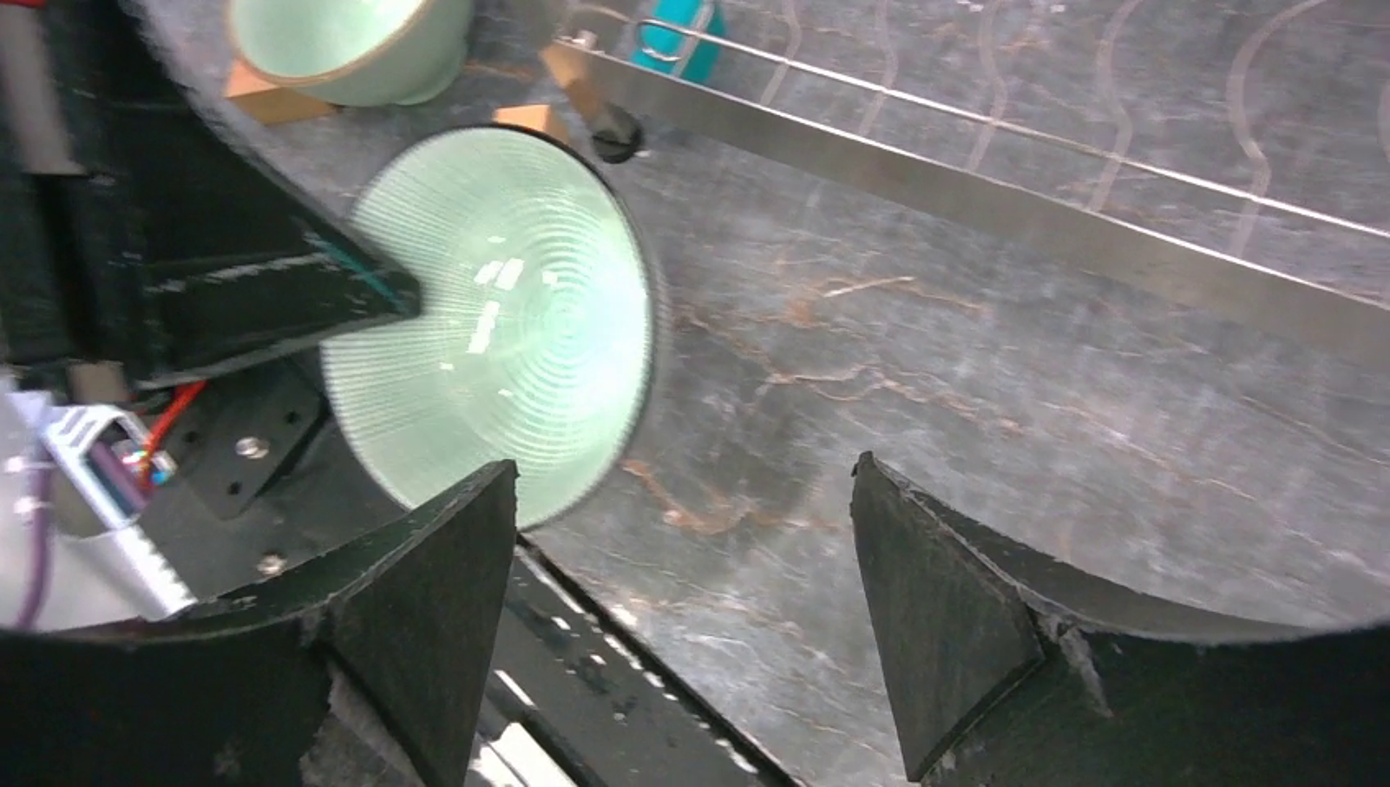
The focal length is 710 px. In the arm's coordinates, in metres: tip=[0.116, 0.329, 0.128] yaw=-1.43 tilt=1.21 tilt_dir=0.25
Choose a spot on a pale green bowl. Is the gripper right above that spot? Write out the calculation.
Pale green bowl: pixel (310, 40)
Where the gripper would land: (776, 535)
Gap right in the image ~ -0.212 m
Gap up in the image ~ 0.238 m
Image right, in the arm's axes = (cos(yaw), sin(yaw)) = (cos(-1.43), sin(-1.43)) = (0.140, -0.990)
Image up, in the arm's axes = (-sin(yaw), cos(yaw)) = (0.990, 0.140)
Move = gap right * image right + gap up * image up = -0.212 * (0.140, -0.990) + 0.238 * (0.990, 0.140) = (0.206, 0.243) m
New position = tip + move = (0.116, 0.329) + (0.206, 0.243) = (0.322, 0.572) m
Distance to move = sqrt(0.206**2 + 0.243**2) = 0.319 m
Lined up (within 0.02 m)? 0.319 >= 0.02, so no
